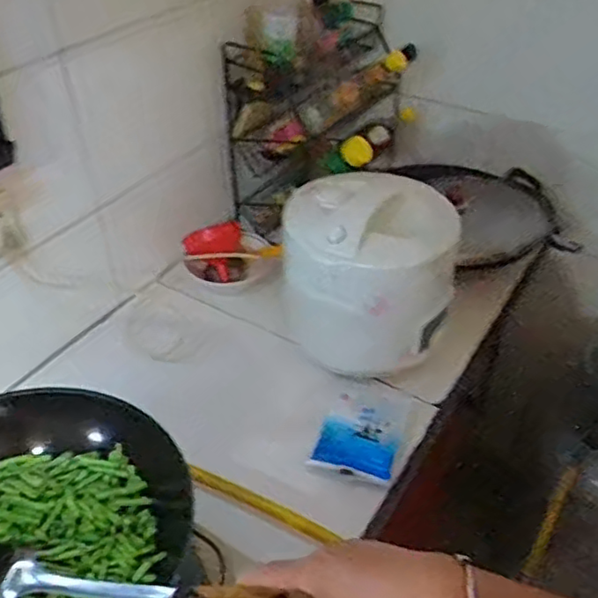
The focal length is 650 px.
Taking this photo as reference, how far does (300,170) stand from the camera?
1215mm

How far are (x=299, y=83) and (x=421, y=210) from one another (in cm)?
33.1

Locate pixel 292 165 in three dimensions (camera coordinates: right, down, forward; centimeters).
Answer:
(-1.2, -25.1, 121.7)

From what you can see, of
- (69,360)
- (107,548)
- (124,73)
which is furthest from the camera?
(124,73)

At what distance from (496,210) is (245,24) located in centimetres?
61.4

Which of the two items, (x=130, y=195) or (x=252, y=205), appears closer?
(x=130, y=195)

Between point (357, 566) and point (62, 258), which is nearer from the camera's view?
point (357, 566)

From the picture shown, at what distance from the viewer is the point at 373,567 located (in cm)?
46.6

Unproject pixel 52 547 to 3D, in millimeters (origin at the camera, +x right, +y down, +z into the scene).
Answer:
(-237, 239, 616)

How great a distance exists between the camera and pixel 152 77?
1.177 metres

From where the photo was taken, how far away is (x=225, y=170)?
4.143ft

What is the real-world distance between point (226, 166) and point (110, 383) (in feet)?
1.598

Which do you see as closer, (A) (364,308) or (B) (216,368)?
(A) (364,308)

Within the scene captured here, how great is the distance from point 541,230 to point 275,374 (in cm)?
68.1

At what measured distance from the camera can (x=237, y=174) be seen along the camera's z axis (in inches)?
49.61

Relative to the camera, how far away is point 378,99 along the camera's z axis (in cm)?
131.9

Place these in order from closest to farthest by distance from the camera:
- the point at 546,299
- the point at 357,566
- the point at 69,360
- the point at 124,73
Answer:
the point at 357,566 → the point at 69,360 → the point at 124,73 → the point at 546,299

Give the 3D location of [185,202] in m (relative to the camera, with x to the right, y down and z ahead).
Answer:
(-0.230, -0.196, 1.311)

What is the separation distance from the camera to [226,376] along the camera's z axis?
1.035 meters

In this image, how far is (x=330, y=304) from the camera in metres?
0.902

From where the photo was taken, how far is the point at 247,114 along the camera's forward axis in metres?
1.183

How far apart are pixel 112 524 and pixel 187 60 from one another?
2.707ft

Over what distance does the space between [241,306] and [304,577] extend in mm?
681
